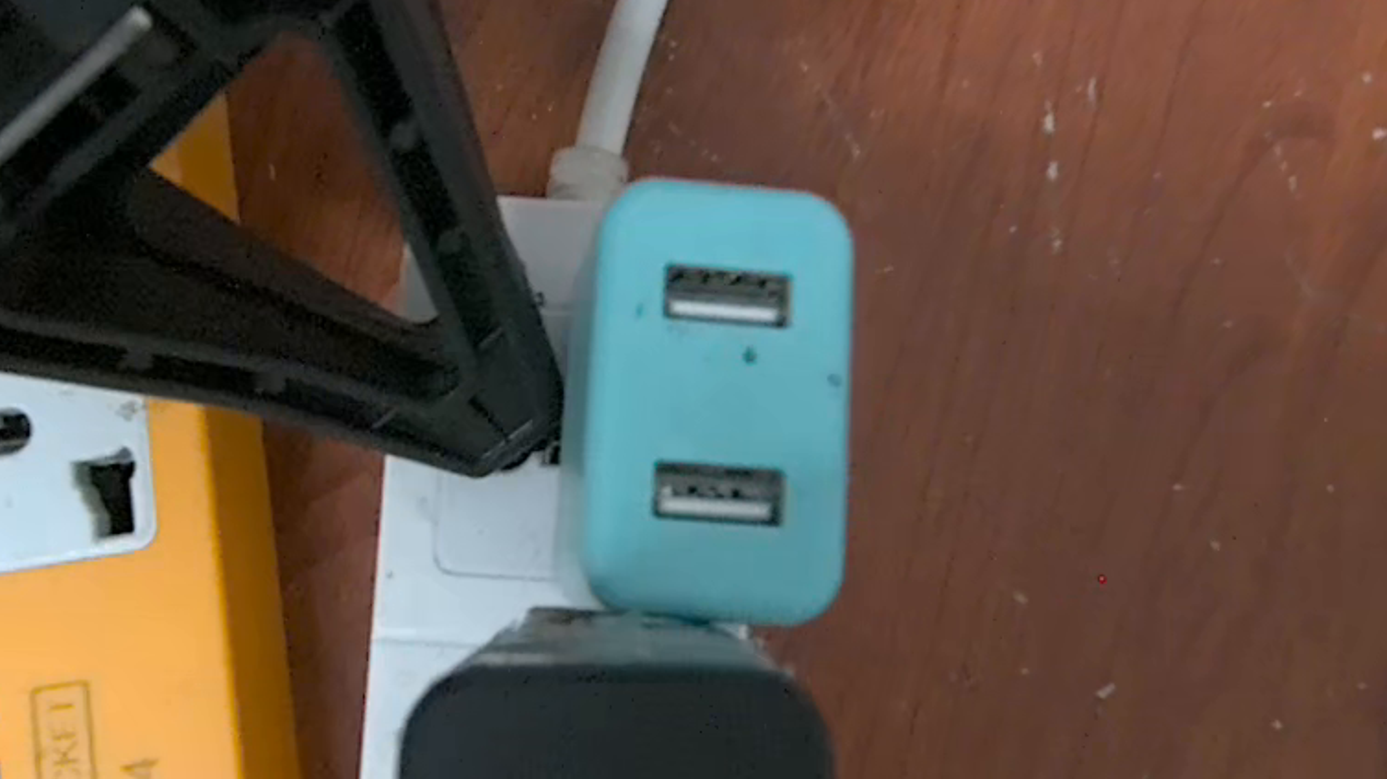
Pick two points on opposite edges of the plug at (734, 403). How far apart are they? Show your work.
Physical size ~ 2.6 cm
Edges: (567, 397), (848, 408)
Size in pixels = sqrt((848 - 567)**2 + (408 - 397)**2) = 281 px
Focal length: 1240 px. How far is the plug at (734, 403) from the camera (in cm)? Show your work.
Distance = focal length * physical size / size in pixels = 1240 * 2.6 / 281 = 11.5 cm
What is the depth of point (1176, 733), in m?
0.19
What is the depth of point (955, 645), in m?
0.19
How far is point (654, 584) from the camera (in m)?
0.11
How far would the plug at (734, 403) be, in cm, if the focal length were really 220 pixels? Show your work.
Distance = focal length * physical size / size in pixels = 220 * 2.6 / 281 = 2.0 cm
